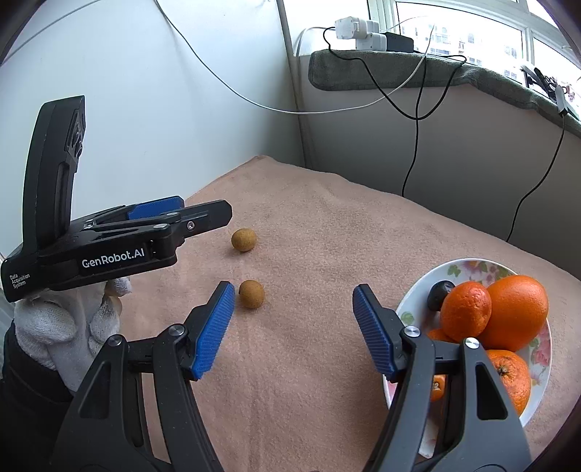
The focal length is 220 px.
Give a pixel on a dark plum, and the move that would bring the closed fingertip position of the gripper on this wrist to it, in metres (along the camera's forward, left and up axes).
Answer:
[438, 295], offset (0.010, -0.112, -0.014)

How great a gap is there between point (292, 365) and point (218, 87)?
39.2cm

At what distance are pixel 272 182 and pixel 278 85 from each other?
0.230m

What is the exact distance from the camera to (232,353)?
168 mm

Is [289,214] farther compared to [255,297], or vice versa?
[289,214]

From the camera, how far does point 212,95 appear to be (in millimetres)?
300

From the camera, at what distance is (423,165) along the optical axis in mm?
342

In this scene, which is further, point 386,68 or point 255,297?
point 386,68

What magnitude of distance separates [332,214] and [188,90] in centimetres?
28.2

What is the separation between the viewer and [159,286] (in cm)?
23.0

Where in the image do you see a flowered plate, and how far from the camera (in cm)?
(467,264), 15.6 cm

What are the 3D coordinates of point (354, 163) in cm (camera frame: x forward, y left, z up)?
(45.1, -13.4, 14.1)

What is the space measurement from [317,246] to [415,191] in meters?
0.269

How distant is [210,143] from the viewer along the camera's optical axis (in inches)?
13.35

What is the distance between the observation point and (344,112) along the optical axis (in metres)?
0.393

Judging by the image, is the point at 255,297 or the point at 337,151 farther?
the point at 337,151

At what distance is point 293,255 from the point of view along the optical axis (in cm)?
24.1

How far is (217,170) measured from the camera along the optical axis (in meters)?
0.373

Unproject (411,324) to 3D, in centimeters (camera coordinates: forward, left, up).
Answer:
(14.2, -9.2, -7.3)
